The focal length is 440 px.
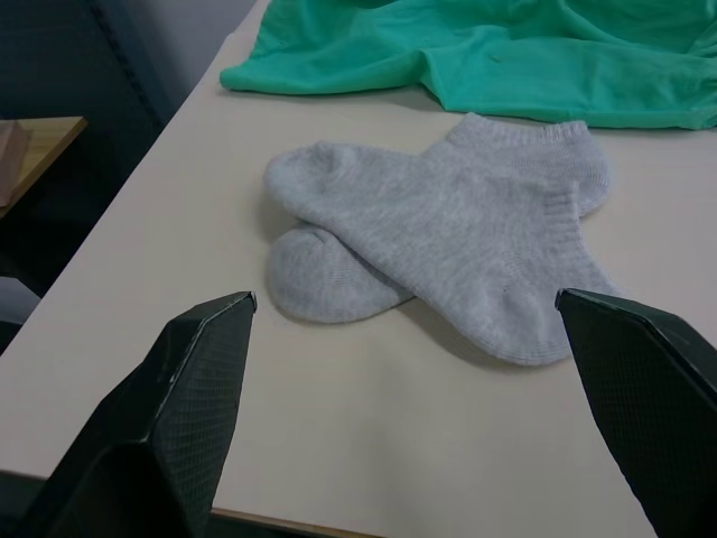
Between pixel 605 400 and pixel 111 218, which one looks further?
pixel 111 218

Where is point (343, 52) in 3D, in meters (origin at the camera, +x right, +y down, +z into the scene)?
(-0.013, -0.178, 0.362)

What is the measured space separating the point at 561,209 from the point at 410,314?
0.314ft

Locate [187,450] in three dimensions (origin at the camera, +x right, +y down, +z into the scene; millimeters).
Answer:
(-25, 26, 63)

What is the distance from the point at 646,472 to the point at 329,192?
0.192m

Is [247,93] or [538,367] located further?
[247,93]

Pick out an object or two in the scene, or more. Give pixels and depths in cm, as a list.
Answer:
- socks [447,257]: 20.0 cm

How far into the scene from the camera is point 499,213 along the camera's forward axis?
8.62 inches

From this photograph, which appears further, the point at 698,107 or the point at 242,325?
the point at 698,107

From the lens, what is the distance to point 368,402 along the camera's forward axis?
16.9cm

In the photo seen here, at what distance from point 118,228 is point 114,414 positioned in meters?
0.243

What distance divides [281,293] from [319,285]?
0.72 inches

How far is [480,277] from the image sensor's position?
7.54 inches

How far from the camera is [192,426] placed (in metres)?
0.064

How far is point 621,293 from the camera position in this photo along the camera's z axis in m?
0.179

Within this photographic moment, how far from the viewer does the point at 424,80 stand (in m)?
0.326

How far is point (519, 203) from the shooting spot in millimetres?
222

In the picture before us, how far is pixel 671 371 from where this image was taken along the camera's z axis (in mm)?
64
